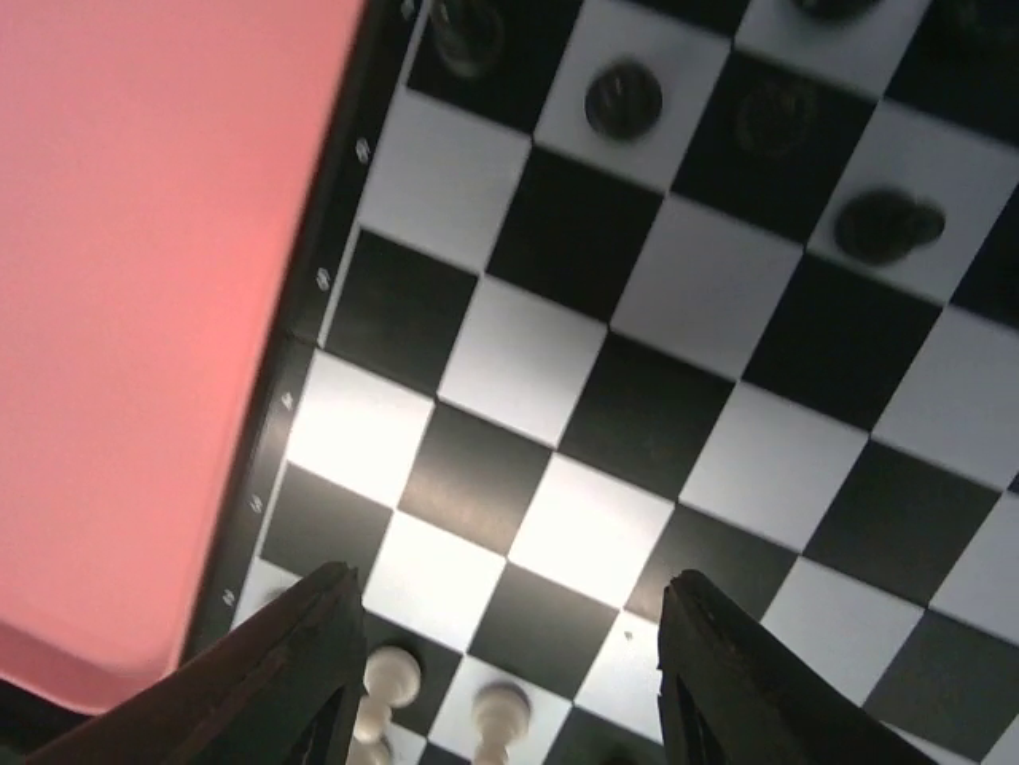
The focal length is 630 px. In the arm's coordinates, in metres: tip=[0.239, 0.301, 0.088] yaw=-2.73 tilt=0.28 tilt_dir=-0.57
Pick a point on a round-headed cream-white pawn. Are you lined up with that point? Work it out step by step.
Round-headed cream-white pawn: pixel (500, 708)
Spot straight below the gripper: (557, 469)
Gap right in the picture: about -0.013 m
Gap up in the picture: about -0.065 m
Picture right, in the arm's axes = (cos(yaw), sin(yaw)) = (cos(-2.73), sin(-2.73)) = (-0.916, -0.400)
Picture up, in the arm's axes = (-sin(yaw), cos(yaw)) = (0.400, -0.916)
Move = gap right * picture right + gap up * picture up = -0.013 * (-0.916, -0.400) + (-0.065) * (0.400, -0.916) = (-0.014, 0.065) m
Goal = tip + move = (0.239, 0.301) + (-0.014, 0.065) = (0.225, 0.366) m
Length of the move = sqrt((-0.014)^2 + 0.065^2) = 0.066 m
Lined up (within 0.02 m)? 0.066 >= 0.02, so no
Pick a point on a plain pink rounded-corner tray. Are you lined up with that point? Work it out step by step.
Plain pink rounded-corner tray: pixel (164, 123)
Spot straight below the gripper: (557, 469)
Gap right in the picture: about -0.106 m
Gap up in the picture: about 0.084 m
Picture right, in the arm's axes = (cos(yaw), sin(yaw)) = (cos(-2.73), sin(-2.73)) = (-0.916, -0.400)
Picture up, in the arm's axes = (-sin(yaw), cos(yaw)) = (0.400, -0.916)
Move = gap right * picture right + gap up * picture up = -0.106 * (-0.916, -0.400) + 0.084 * (0.400, -0.916) = (0.131, -0.035) m
Goal = tip + move = (0.239, 0.301) + (0.131, -0.035) = (0.370, 0.266) m
Length of the move = sqrt(0.131^2 + (-0.035)^2) = 0.136 m
Lined up (within 0.02 m)? 0.136 >= 0.02, so no
